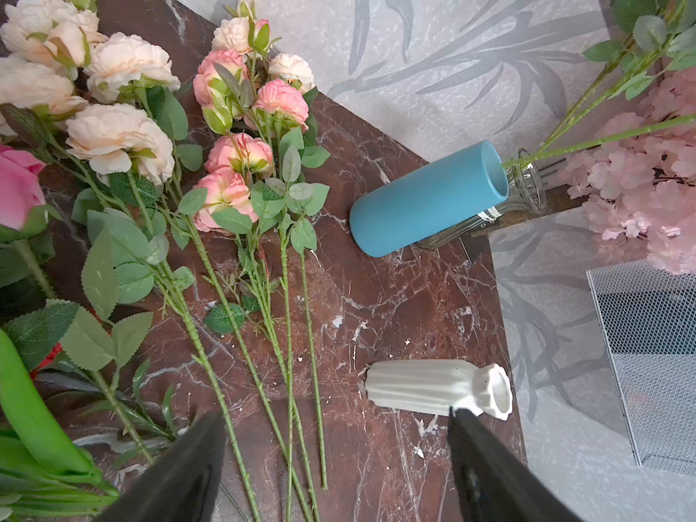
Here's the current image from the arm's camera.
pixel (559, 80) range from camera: 559 mm
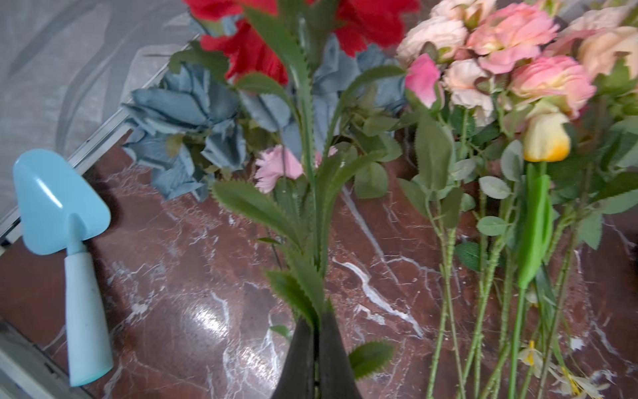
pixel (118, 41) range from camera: 247 mm
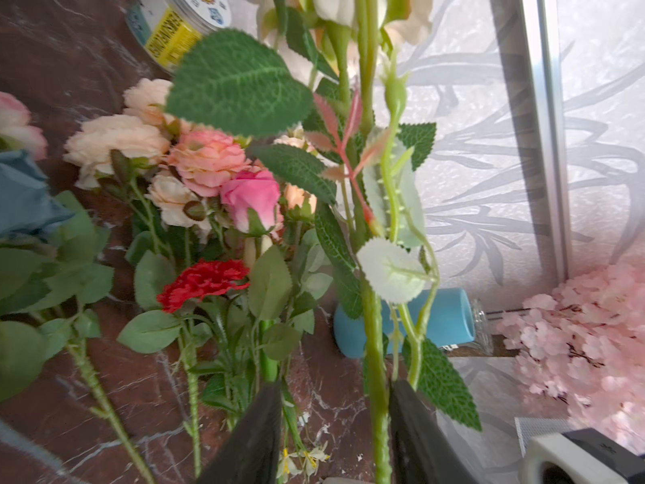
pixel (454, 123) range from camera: 439 mm
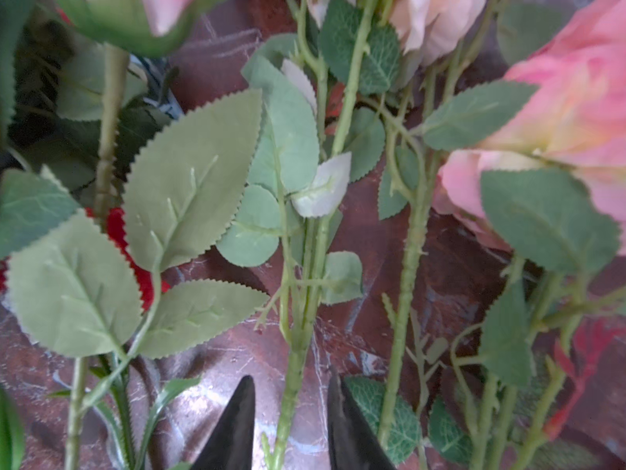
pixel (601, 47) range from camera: 94 mm
